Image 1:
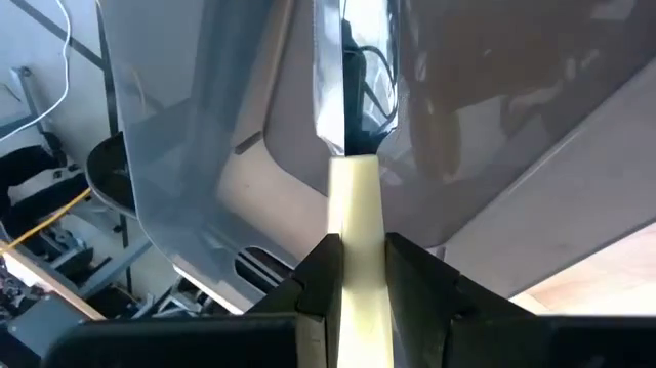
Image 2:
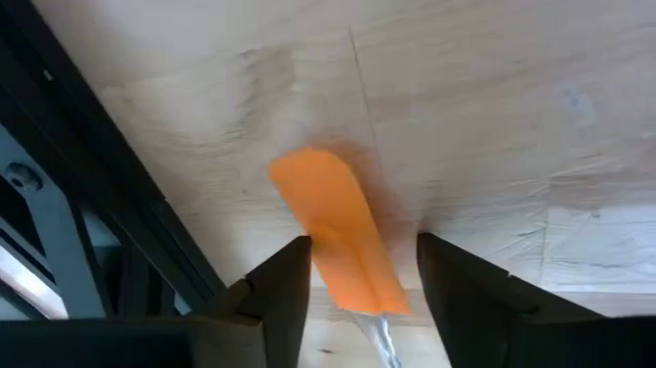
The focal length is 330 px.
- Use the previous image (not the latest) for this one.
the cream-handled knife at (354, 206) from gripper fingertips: 0.02m
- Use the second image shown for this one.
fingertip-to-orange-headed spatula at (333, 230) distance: 0.01m
